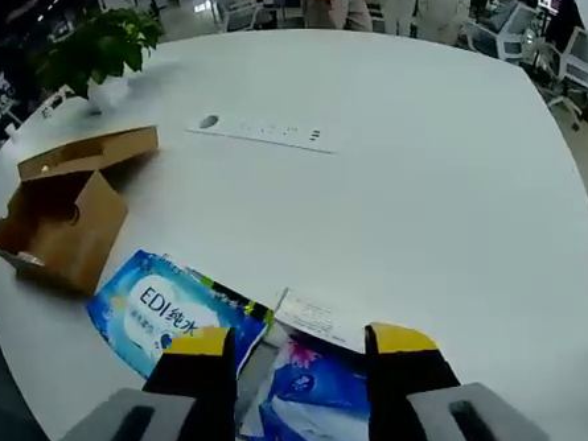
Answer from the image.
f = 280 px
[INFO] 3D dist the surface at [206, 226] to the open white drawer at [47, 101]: not visible
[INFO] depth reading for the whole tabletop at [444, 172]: 345 mm
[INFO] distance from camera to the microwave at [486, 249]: not in the image
